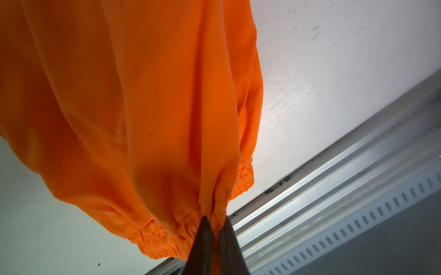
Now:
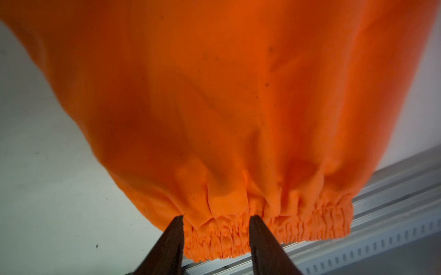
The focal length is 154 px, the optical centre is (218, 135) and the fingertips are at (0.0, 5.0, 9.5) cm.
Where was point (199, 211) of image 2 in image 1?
[142, 214]
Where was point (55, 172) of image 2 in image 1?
[54, 212]
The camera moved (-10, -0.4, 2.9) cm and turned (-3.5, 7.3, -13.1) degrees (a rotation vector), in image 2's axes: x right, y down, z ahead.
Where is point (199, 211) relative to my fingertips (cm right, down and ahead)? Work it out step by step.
Same point in image 1: (142, 214)
Lens distortion: small
With the camera's turn undone = (142, 214) rotated by (3.5, -7.3, 13.1) degrees = (102, 186)
Parallax in x = 102 − 199 = -97 px
Pixels from centre = 102 − 218 = -116 px
Depth = (focal length × move right − pixels from centre × move ahead) ÷ parallax = (154 × (-10) − (-116) × 2.9) ÷ (-97) = (-1540 − (-336.4)) ÷ (-97) = -1203.6 ÷ (-97) = 12.4 cm
Right of the camera ≈ -1.5 cm
Down from the camera ≈ 5.7 cm
From the fingertips = (right, down, depth) − fingertips = (-1.5, 5.7, 12.4) − (0.0, 5.0, 9.5) = (-1.5, 0.7, 2.9) cm
Between the fingers? no
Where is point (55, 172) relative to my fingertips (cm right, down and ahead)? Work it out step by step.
Same point in image 1: (54, 212)
Lens distortion: small
With the camera's turn undone = (54, 212) rotated by (3.5, -7.3, 13.1) degrees = (-5, 166)
Parallax in x = -5 − 55 = -60 px
Pixels from centre = -5 − 218 = -223 px
Depth = (focal length × move right − pixels from centre × move ahead) ÷ parallax = (154 × (-10) − (-223) × 2.9) ÷ (-60) = (-1540 − (-646.7)) ÷ (-60) = -893.3 ÷ (-60) = 14.9 cm
Right of the camera ≈ -15.9 cm
Down from the camera ≈ 3.4 cm
From the fingertips = (right, down, depth) − fingertips = (-15.9, 3.4, 14.9) − (0.0, 5.0, 9.5) = (-15.9, -1.6, 5.4) cm
Between the fingers? no
